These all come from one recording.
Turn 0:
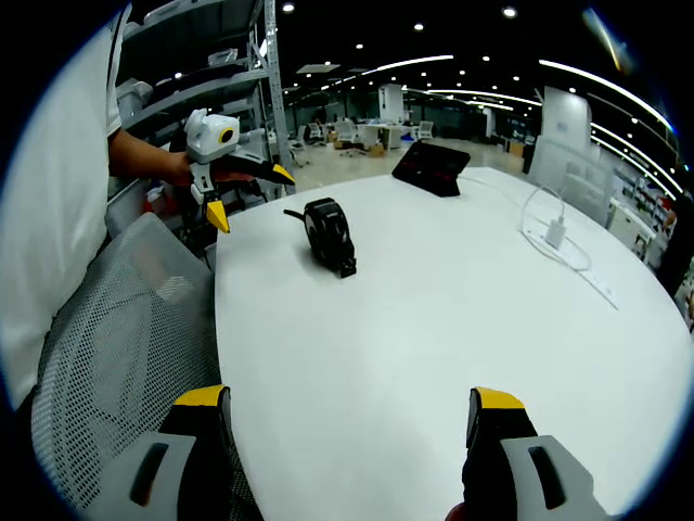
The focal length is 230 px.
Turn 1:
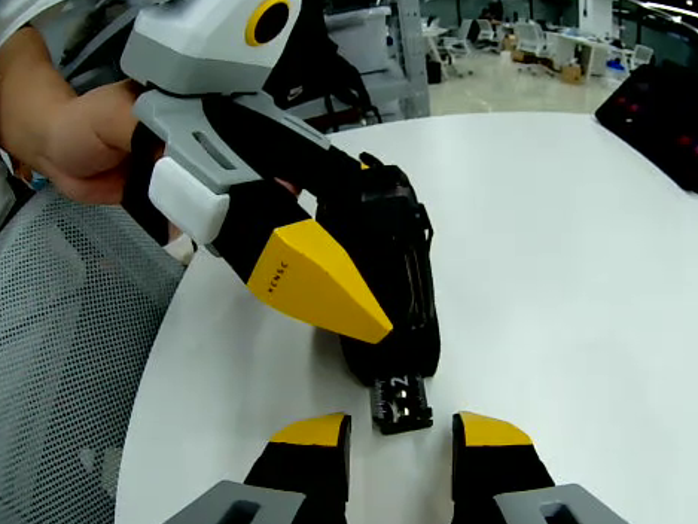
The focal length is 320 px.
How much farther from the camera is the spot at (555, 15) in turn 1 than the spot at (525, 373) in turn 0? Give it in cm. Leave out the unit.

294.8

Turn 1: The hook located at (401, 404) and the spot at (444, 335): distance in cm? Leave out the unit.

5.3

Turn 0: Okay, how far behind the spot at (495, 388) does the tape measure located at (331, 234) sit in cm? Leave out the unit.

12.9

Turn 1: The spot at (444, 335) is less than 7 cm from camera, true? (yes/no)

No.

